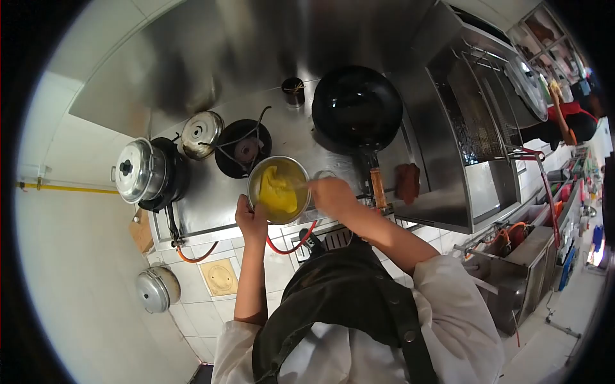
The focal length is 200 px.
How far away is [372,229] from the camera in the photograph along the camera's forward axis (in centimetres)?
34.3

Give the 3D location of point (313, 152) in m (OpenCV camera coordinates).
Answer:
(-0.017, -0.190, 0.743)

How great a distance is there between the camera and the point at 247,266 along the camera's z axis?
373 millimetres

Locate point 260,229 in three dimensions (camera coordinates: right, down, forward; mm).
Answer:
(-118, 57, 390)

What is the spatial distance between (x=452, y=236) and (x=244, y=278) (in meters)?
1.836

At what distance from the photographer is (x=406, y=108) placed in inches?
29.80

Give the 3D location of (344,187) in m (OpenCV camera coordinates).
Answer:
(0.048, -0.027, 0.362)

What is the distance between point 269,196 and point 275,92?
0.655 meters

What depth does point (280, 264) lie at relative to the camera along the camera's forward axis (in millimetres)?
1358

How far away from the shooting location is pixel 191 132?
2.248 ft

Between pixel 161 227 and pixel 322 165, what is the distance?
821 mm

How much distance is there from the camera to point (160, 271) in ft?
4.464

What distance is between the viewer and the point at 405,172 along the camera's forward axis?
2.303 feet

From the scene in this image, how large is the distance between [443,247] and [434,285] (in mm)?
1540

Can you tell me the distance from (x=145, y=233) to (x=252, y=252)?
1587 millimetres

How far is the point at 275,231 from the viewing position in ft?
4.599

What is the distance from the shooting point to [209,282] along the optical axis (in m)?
1.405

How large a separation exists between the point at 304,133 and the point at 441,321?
0.772 meters
